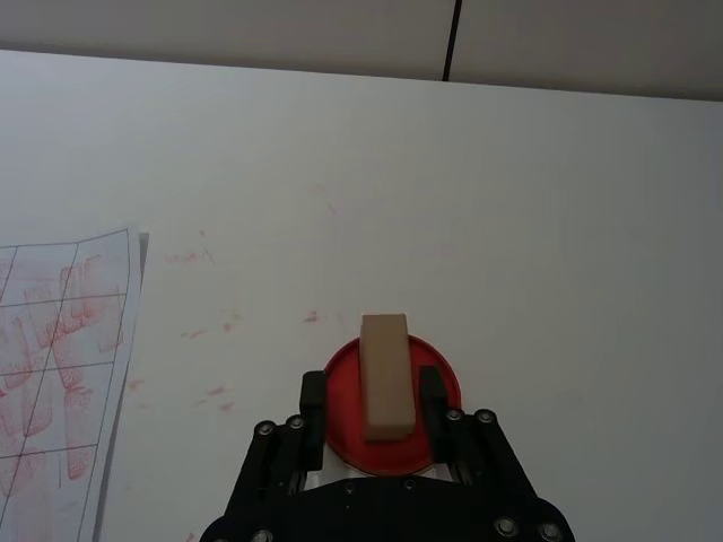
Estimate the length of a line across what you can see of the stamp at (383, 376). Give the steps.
Physical size ≈ 1.9 cm
Edges: (362, 378), (411, 375)
Size in pixels = √((411 − 362)² + (378 − 375)²) = 49 px
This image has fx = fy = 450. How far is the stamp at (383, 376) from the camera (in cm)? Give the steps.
Depth = focal length × physical size ÷ size in pixels = 450 × 1.9 ÷ 49 = 17.4 cm
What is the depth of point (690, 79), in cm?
31.0
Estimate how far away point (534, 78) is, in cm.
32.7
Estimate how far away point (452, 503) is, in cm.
10.4
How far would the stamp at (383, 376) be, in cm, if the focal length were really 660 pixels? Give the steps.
Depth = focal length × physical size ÷ size in pixels = 660 × 1.9 ÷ 49 = 25.6 cm
